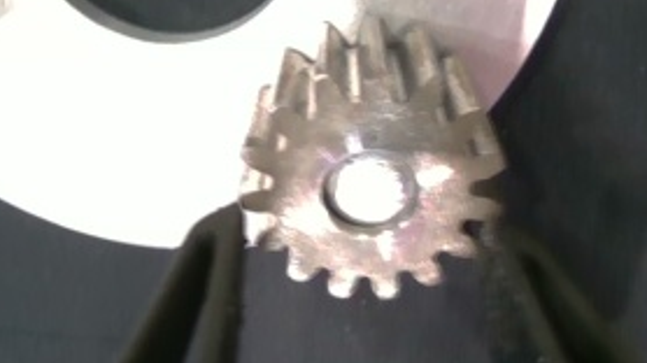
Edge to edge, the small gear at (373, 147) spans 4.0 centimeters.
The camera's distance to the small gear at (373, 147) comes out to 11.5 centimeters.
